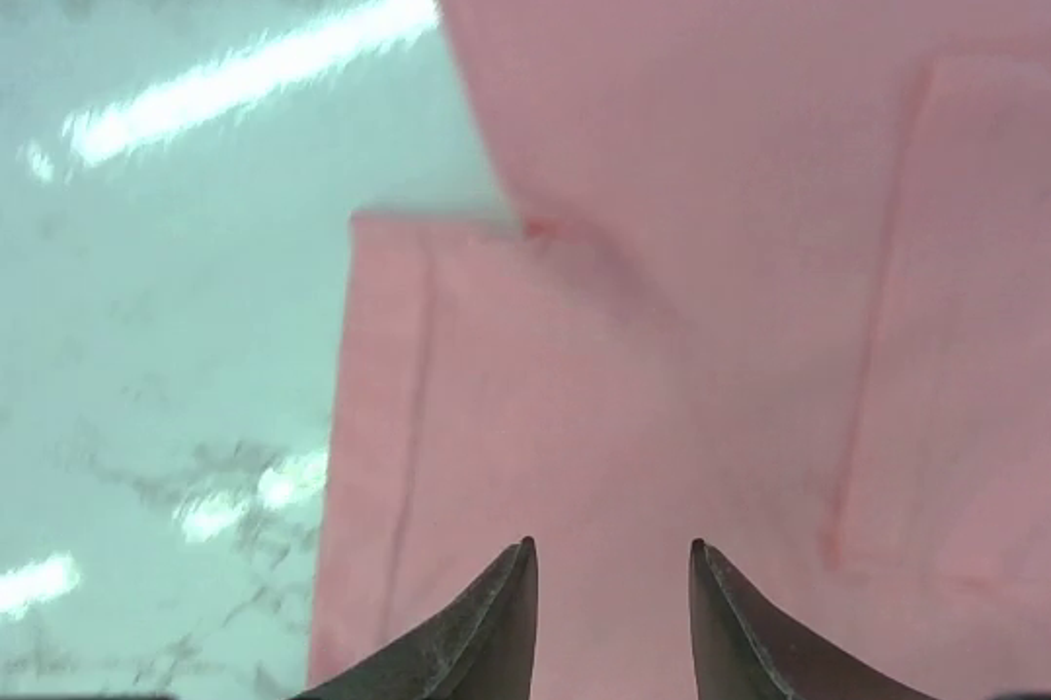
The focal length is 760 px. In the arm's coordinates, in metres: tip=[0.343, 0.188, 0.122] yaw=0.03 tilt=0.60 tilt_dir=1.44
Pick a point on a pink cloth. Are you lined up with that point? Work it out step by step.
Pink cloth: at (938, 390)
Going straight down, the gripper lands at: (578, 439)
Gap right in the image ≈ 0.123 m
Gap up in the image ≈ 0.014 m
Image right, in the arm's axes = (cos(yaw), sin(yaw)) = (cos(0.03), sin(0.03)) = (1.000, 0.030)
Image up, in the arm's axes = (-sin(yaw), cos(yaw)) = (-0.030, 1.000)
Move = gap right * image right + gap up * image up = 0.123 * (1.000, 0.030) + 0.014 * (-0.030, 1.000) = (0.123, 0.018) m
Goal = tip + move = (0.343, 0.188) + (0.123, 0.018) = (0.466, 0.206) m
Length of the move = sqrt(0.123^2 + 0.018^2) = 0.124 m
Lined up (within 0.02 m)? 0.124 >= 0.02, so no
